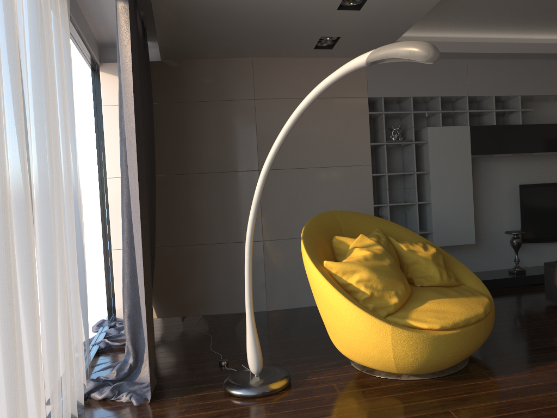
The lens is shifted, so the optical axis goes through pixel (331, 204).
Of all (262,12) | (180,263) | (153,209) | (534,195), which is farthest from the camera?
(534,195)

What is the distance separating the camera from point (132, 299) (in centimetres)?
305

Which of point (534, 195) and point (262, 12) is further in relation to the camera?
point (534, 195)

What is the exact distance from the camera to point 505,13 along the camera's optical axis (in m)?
4.38

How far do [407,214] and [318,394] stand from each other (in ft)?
9.70

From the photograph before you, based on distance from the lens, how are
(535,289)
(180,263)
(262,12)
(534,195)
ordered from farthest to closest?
(534,195) > (535,289) > (180,263) > (262,12)

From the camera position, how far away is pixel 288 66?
475cm

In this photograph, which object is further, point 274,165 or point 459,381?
point 274,165

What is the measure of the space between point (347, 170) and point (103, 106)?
8.06 feet

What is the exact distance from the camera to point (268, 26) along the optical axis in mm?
3854

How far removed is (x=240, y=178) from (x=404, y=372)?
2.69 metres

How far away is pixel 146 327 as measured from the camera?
2.70 metres

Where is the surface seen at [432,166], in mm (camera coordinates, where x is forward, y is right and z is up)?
(5095, 1076, 404)

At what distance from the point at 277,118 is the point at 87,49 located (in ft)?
5.71

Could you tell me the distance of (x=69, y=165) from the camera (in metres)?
2.66

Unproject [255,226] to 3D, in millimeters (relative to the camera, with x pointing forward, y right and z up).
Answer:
(4714, -741, -221)

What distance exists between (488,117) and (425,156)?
2.92 feet

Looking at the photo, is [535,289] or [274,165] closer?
[274,165]

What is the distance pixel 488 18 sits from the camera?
450 centimetres

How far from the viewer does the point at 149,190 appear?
154 inches

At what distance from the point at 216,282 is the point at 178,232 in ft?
2.03

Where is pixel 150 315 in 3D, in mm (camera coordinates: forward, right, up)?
(2962, -1116, -691)

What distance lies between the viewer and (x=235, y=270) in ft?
15.5
